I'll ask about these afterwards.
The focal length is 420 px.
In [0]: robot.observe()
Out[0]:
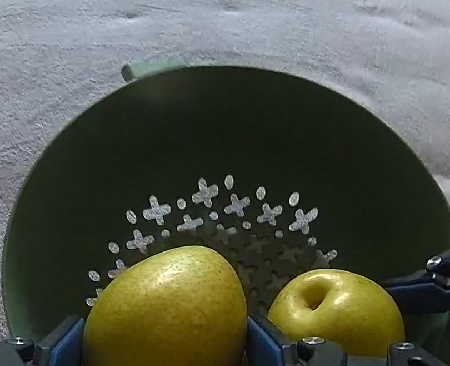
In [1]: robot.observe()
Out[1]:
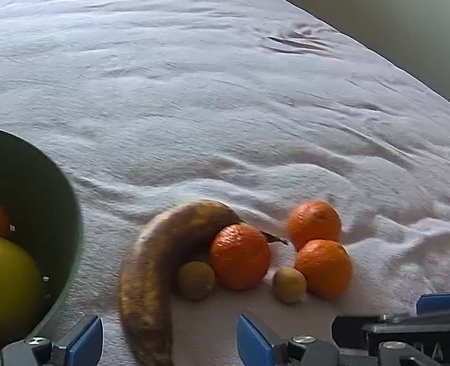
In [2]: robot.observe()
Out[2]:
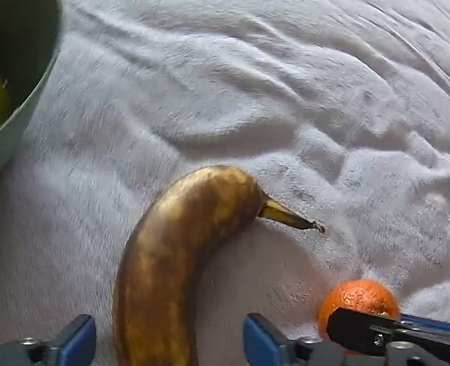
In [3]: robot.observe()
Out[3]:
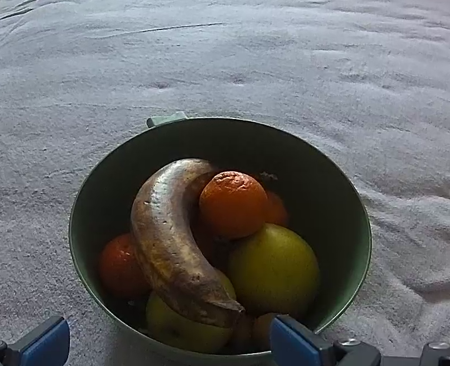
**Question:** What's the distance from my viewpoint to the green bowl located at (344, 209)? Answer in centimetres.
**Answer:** 28.5

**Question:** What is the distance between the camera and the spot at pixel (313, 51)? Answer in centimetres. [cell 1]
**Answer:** 83.4

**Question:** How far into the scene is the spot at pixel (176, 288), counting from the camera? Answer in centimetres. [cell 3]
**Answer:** 20.6

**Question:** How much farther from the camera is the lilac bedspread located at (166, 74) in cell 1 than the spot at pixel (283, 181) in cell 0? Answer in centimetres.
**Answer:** 31.3

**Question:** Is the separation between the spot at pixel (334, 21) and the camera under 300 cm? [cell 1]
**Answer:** Yes.

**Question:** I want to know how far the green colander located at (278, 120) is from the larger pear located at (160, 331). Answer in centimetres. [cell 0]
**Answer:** 13.6

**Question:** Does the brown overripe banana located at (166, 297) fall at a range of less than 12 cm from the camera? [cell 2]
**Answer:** No.

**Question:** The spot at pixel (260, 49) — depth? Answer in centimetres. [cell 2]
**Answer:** 32.8

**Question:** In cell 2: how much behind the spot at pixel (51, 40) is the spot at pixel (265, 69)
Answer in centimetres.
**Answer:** 14.0

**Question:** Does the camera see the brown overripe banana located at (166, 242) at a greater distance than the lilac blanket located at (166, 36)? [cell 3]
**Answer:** No.

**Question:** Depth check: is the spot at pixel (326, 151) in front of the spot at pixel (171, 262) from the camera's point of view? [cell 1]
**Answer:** No.

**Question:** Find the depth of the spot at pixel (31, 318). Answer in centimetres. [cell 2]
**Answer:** 16.0

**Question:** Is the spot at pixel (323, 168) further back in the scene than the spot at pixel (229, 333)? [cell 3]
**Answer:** Yes.

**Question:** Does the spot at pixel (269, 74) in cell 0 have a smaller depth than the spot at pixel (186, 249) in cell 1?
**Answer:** Yes.

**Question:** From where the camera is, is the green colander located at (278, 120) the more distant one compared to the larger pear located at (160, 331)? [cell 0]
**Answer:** Yes.

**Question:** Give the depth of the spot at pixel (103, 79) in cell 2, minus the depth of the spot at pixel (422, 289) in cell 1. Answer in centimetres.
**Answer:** -8.5

